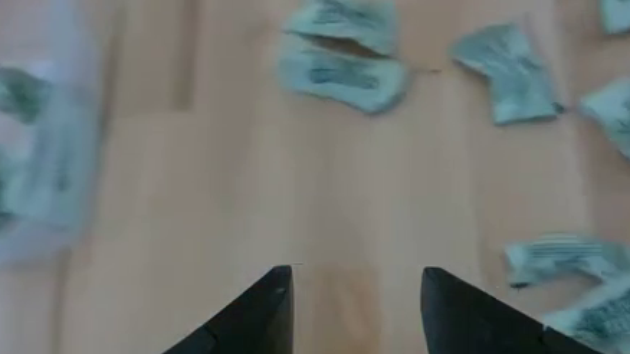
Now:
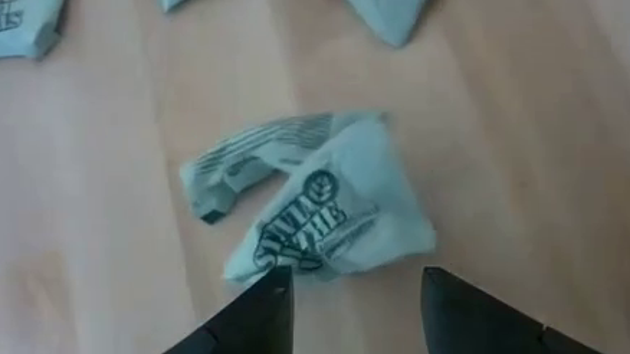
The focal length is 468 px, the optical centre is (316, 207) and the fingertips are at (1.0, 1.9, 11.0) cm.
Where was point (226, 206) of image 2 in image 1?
[533, 282]
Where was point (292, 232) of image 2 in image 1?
[604, 320]
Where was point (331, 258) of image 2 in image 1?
out of view
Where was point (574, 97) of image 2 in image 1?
out of view
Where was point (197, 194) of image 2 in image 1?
[525, 271]
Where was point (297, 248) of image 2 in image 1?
[601, 330]
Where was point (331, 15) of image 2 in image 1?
[624, 176]
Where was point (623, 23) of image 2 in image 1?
out of view
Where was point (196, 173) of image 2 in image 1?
[529, 256]
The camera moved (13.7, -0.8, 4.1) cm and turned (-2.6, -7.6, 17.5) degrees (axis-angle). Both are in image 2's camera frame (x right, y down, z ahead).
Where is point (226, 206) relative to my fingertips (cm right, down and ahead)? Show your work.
Same point in image 1: (533, 282)
Lens distortion: small
With the camera's turn undone = (533, 282) rotated by (2.6, 7.6, -17.5) degrees = (623, 182)
Disparity in x = 623 - 226 = 397 px
Pixels from centre = 623 - 316 = 307 px
Depth = (focal length · move right - pixels from centre · move ahead) / disparity = (468 · 13.7 - 307 · 4.1) / 397 = (6411.6 - 1258.7) / 397 = 5152.9 / 397 = 13.0 cm
Right of the camera = (x - centre x) · depth / focal length = (226 - 316) · 13.0 / 468 = -2.5 cm
Down from the camera = (y - centre y) · depth / focal length = (206 - 207) · 13.0 / 468 = 0.0 cm
From the fingertips = (right, down, depth) - fingertips = (-2.5, 0.0, 13.0) - (1.0, 1.9, 11.0) = (-3.5, -1.9, 2.0) cm
Between the fingers? no
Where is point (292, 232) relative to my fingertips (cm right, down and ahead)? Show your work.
Same point in image 1: (604, 320)
Lens distortion: small
With the camera's turn undone = (604, 320) rotated by (2.6, 7.6, -17.5) degrees = (715, 198)
Disparity in x = 715 - 292 = 423 px
Pixels from centre = 715 - 316 = 399 px
Depth = (focal length · move right - pixels from centre · move ahead) / disparity = (468 · 13.7 - 399 · 4.1) / 423 = (6411.6 - 1635.9) / 423 = 4775.7 / 423 = 11.3 cm
Right of the camera = (x - centre x) · depth / focal length = (292 - 316) · 11.3 / 468 = -0.6 cm
Down from the camera = (y - centre y) · depth / focal length = (232 - 207) · 11.3 / 468 = 0.6 cm
From the fingertips = (right, down, depth) - fingertips = (-0.6, 0.6, 11.3) - (1.0, 1.9, 11.0) = (-1.6, -1.3, 0.3) cm
Between the fingers? maybe
